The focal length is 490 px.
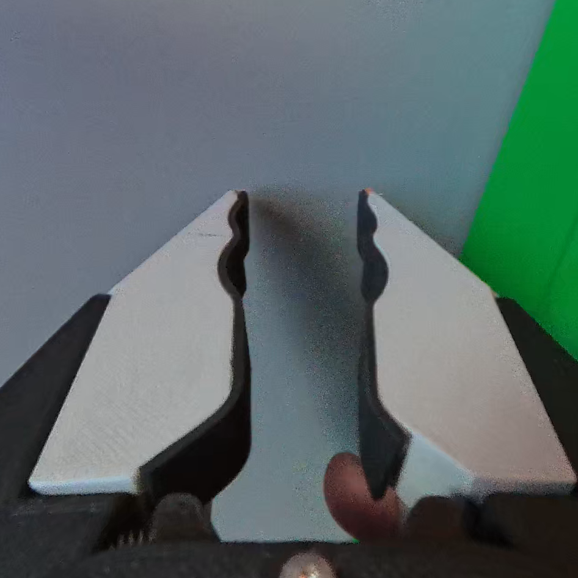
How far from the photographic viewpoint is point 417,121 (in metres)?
0.160

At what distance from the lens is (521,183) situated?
0.155m

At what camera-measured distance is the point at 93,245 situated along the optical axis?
0.153 metres

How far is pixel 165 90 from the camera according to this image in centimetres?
14.1

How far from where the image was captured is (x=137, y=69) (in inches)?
5.40

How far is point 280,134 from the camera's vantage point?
152 mm

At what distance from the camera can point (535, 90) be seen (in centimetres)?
15.6

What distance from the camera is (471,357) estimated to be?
0.269ft

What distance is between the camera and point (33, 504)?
64 mm
